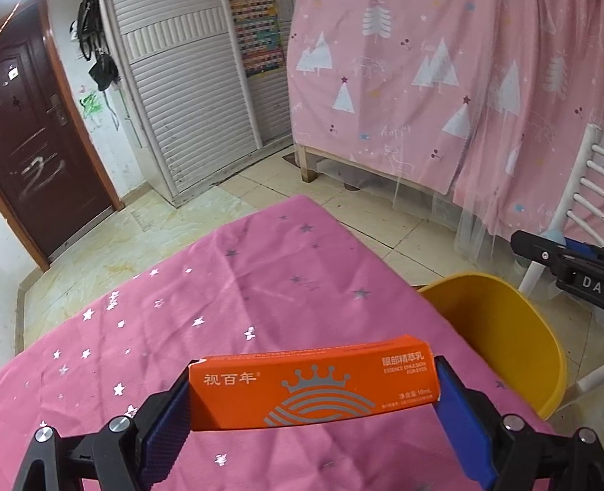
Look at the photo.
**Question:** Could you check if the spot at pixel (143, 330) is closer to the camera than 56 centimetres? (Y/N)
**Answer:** Y

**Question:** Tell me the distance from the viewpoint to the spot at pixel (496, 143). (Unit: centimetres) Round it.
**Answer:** approx. 89 centimetres

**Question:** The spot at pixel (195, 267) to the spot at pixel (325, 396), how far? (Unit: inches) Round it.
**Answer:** approx. 9 inches

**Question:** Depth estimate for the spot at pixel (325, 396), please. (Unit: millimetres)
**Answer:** approx. 90 millimetres

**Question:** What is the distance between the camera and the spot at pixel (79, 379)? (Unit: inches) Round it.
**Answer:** approx. 8 inches

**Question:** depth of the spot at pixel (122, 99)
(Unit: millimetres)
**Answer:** approx. 1431 millimetres

